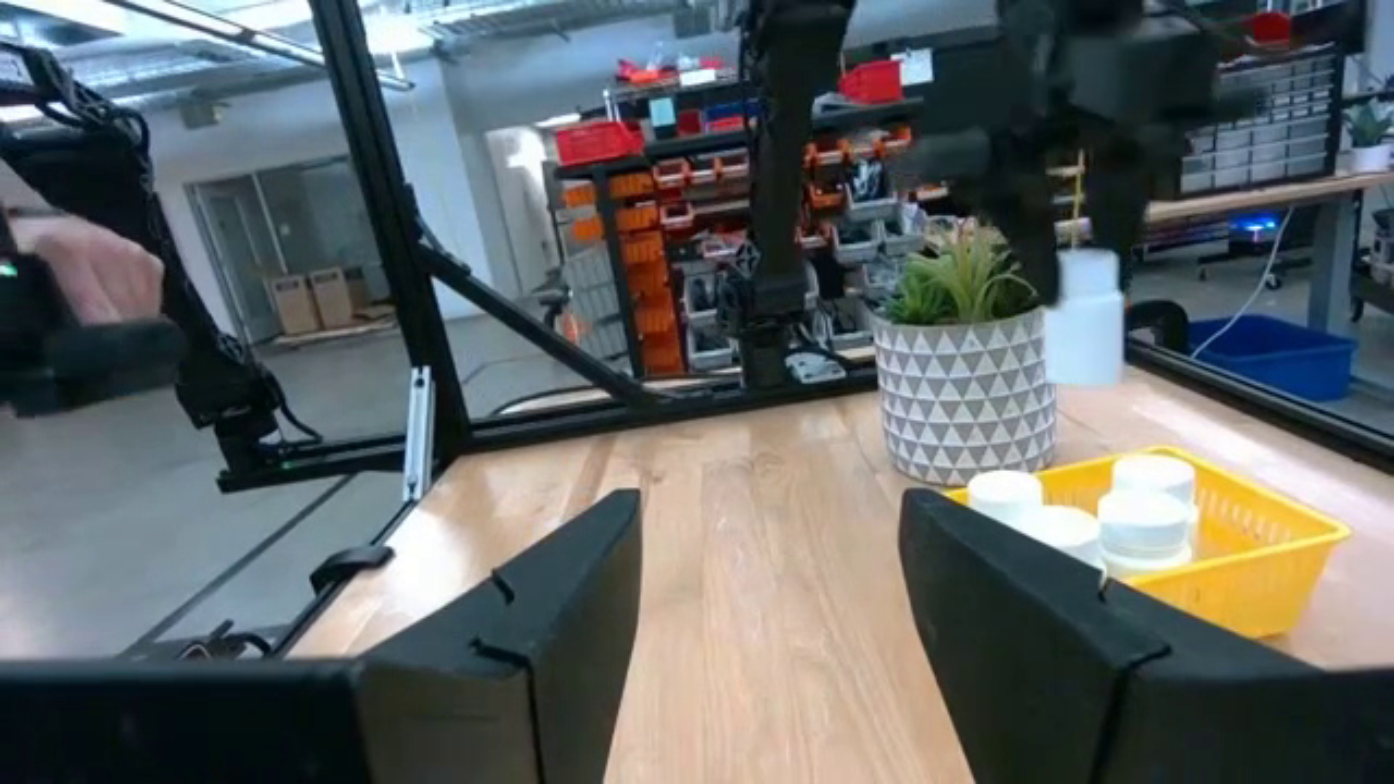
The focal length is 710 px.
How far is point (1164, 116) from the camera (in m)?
0.336
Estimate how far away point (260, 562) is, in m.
2.526
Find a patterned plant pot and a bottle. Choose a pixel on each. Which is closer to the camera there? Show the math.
Patterned plant pot: at (965, 390), depth ≈ 50.2 cm
Bottle: at (1085, 314), depth ≈ 38.5 cm
Compare the depths: 38.5 < 50.2
Closer: bottle
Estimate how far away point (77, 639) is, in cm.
219.7
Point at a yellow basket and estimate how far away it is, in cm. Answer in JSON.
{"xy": [1246, 584], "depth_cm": 30.9}
